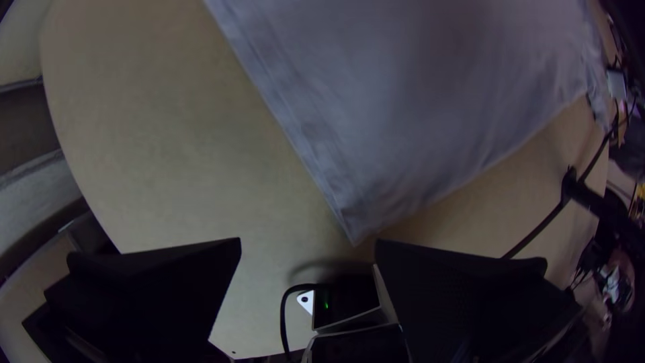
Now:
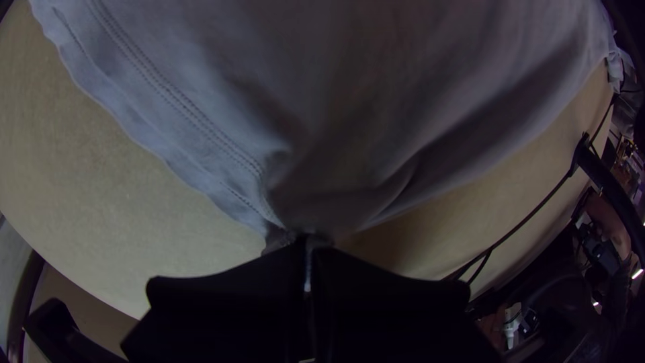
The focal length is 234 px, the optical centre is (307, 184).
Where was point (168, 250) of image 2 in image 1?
[249, 200]
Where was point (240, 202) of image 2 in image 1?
[323, 162]
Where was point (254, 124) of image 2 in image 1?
[344, 116]
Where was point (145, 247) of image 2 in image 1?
[229, 195]
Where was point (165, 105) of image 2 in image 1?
[301, 95]
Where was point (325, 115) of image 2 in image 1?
[377, 119]
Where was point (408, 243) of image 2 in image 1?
[421, 231]
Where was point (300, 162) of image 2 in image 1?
[362, 142]
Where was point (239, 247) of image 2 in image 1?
[306, 203]
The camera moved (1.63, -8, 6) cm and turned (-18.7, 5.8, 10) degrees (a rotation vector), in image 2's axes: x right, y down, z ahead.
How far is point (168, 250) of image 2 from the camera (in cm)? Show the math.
Same point in image 1: (249, 200)
Lens distortion: too large to triangulate
Depth ≈ 12.4 cm
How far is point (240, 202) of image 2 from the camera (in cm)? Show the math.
Same point in image 1: (323, 162)
Lens distortion: small
With the camera's turn undone = (323, 162) rotated by (18.7, -5.8, -10) degrees = (288, 79)
Disparity in y = 79 - 202 = -123 px
Pixels from centre = 79 - 184 = -105 px
Depth = (focal length · move down - pixels from centre · move ahead) / disparity = (234 · (-8) - (-105) · 6) / (-123) = (-1872 - (-630)) / (-123) = -1242 / (-123) = 10.1 cm
